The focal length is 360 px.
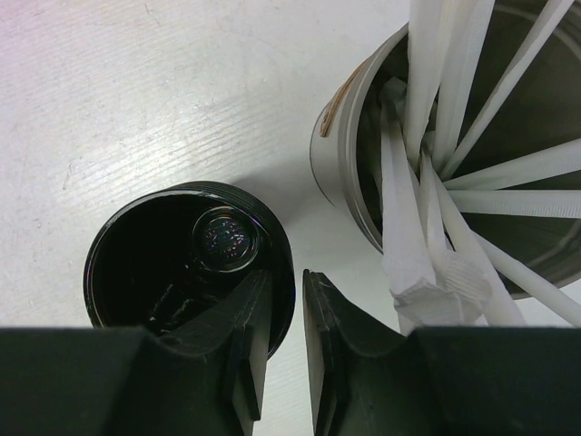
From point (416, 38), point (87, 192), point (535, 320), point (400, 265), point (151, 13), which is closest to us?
point (400, 265)

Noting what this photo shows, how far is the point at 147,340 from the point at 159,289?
168 mm

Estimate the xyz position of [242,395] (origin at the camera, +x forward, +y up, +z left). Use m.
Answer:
(0.070, -0.035, 0.009)

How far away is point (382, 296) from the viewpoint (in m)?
0.290

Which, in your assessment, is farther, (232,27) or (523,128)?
(232,27)

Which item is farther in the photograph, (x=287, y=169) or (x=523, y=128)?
(x=287, y=169)

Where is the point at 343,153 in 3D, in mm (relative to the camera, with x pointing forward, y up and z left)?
(126, 22, -19)

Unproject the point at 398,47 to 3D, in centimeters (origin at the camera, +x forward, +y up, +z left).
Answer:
(11.5, 5.5, -3.6)

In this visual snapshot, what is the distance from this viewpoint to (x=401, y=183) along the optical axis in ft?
0.352

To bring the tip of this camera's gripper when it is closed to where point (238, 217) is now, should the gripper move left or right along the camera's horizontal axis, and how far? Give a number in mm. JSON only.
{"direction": "left", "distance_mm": 30}

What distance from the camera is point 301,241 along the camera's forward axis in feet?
0.917

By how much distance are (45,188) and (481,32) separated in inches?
11.45

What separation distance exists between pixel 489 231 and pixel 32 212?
30.8 centimetres

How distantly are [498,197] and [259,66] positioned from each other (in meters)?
0.180

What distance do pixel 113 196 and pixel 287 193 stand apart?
0.132m

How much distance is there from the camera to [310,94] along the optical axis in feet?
0.852

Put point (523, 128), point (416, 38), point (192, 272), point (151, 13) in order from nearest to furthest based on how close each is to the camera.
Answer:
point (416, 38)
point (523, 128)
point (192, 272)
point (151, 13)

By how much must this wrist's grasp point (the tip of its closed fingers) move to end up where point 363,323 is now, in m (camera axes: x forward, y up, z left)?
(-0.063, -0.007, -0.021)

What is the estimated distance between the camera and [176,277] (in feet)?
0.675

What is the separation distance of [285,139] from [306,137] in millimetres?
16

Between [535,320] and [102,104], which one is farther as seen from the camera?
[535,320]

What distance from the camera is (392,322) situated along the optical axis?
29.5 centimetres

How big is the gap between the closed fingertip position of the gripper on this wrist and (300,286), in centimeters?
14.1

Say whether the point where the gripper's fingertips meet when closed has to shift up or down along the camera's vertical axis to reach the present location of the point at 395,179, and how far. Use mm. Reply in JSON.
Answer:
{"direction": "up", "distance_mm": 30}

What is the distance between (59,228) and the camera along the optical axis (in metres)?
0.272

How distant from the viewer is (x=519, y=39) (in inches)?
5.03

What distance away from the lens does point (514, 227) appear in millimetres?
161
